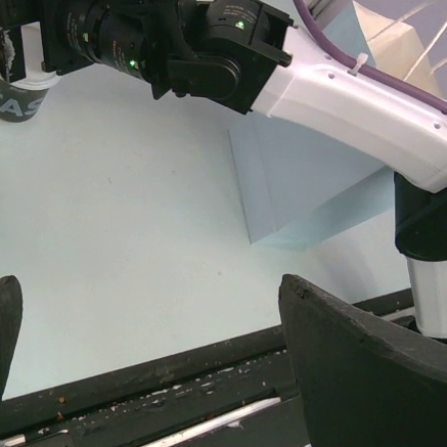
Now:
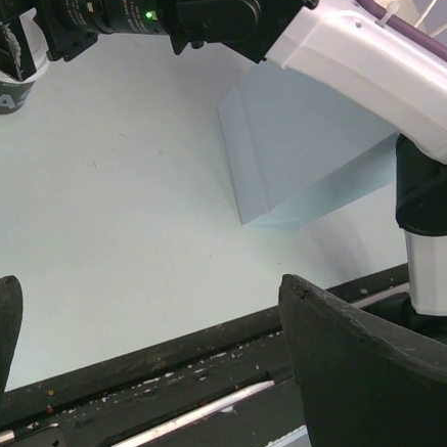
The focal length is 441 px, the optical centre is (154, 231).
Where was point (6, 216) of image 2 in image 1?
[25, 227]
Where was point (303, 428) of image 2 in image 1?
[308, 446]
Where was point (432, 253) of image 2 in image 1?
[433, 276]
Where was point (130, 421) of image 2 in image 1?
[138, 432]
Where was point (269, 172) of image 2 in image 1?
[278, 193]
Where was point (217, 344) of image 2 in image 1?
[225, 359]
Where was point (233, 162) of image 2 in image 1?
[243, 183]
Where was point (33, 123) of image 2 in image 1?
[53, 140]
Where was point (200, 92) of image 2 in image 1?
[212, 116]
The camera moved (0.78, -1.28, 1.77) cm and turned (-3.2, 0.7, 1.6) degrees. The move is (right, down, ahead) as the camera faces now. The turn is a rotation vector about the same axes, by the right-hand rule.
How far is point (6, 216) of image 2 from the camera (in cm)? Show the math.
Match in image 1: (25, 227)
Lens distortion: small
With the camera's turn undone = (25, 227) rotated by (3.2, -0.7, -1.6) degrees = (18, 206)
Parallax in x = 18 - 6 = 12 px
Pixels from centre = 18 - 154 = -136 px
Depth = (focal length * move right - pixels from centre * move ahead) / parallax = (441 * 0.78 - (-136) * 1.77) / 12 = (343.98 - (-240.72)) / 12 = 584.7 / 12 = 48.7 cm
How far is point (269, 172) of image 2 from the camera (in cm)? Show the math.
Match in image 1: (278, 193)
Lens distortion: small
With the camera's turn undone = (278, 193) rotated by (3.2, -0.7, -1.6) degrees = (272, 165)
Parallax in y = 165 - 172 = -7 px, too small to triangulate
Depth by eye ≈ 59.0 cm
